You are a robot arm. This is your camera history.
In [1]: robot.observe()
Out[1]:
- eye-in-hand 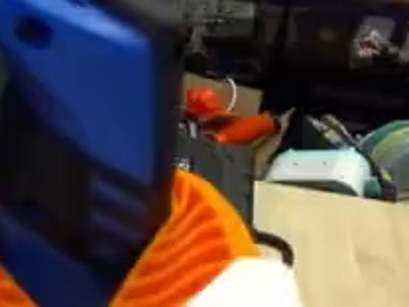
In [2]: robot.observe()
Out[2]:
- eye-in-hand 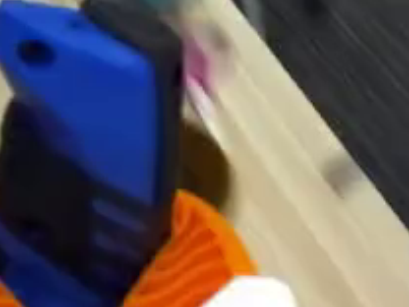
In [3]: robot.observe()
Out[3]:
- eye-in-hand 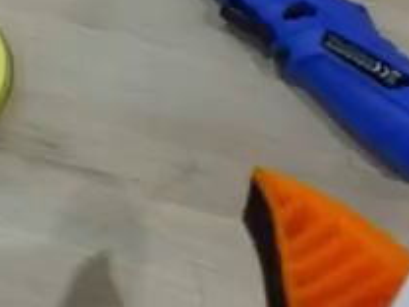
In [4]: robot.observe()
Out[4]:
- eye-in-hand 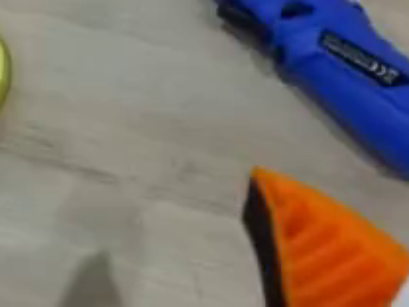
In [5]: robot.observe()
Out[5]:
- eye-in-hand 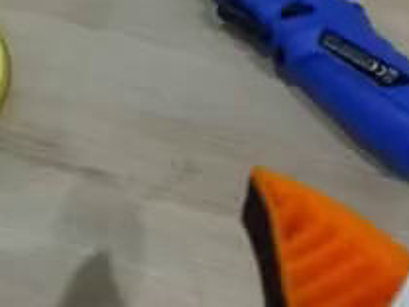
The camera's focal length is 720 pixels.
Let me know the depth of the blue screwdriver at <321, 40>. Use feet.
~1.3 feet.

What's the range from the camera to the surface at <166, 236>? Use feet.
~1.4 feet.

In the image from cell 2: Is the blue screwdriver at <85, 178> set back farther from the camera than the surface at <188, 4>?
No.

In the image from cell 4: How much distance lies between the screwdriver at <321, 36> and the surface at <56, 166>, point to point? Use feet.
~0.5 feet.

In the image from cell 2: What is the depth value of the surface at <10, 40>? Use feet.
~0.5 feet.

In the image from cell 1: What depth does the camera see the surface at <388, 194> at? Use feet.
~3.7 feet.

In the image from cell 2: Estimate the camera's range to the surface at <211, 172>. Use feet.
~1.8 feet.

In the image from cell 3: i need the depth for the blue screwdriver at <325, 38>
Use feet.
~1.3 feet.

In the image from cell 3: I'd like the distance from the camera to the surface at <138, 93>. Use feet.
~1.4 feet.

